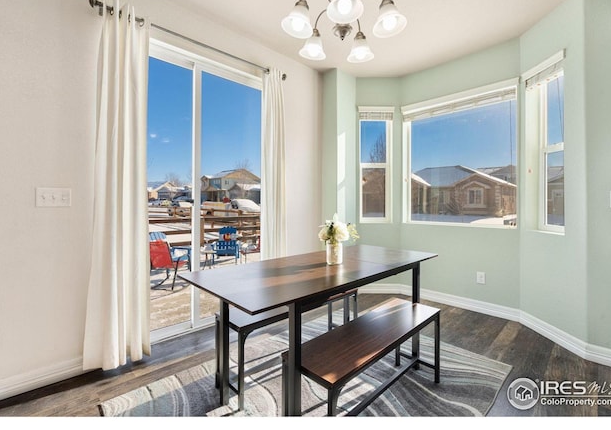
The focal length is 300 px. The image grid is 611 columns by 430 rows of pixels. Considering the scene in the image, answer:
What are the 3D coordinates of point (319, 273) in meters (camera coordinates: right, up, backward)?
(0.08, -0.34, -1.76)

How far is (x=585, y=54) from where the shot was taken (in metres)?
2.18

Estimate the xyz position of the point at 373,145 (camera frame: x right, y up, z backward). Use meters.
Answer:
(0.89, 0.91, -3.90)

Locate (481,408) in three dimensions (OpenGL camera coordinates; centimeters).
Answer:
(99, -109, -167)

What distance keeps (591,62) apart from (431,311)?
85.4 inches

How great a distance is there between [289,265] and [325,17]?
83.6 inches

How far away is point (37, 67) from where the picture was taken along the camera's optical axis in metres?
1.86

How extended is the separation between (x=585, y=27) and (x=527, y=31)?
2.23ft

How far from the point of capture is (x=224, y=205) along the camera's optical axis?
293cm

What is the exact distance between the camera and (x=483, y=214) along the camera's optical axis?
3244mm

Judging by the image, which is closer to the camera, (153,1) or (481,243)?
(153,1)

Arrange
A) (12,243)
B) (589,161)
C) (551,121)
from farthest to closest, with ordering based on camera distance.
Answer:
(551,121) → (589,161) → (12,243)

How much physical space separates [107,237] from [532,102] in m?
3.77

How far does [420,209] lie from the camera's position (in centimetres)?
373

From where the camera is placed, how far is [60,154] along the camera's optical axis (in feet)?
6.40

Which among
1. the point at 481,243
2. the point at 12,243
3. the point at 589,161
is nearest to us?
the point at 12,243

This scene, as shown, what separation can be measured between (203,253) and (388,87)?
9.82 feet

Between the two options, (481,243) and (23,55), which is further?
(481,243)

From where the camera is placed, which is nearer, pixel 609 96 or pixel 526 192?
pixel 609 96

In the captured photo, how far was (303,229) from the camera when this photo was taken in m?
3.55

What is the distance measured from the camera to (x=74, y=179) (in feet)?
6.58

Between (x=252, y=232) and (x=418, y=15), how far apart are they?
2.49 meters

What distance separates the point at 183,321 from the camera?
2.75m
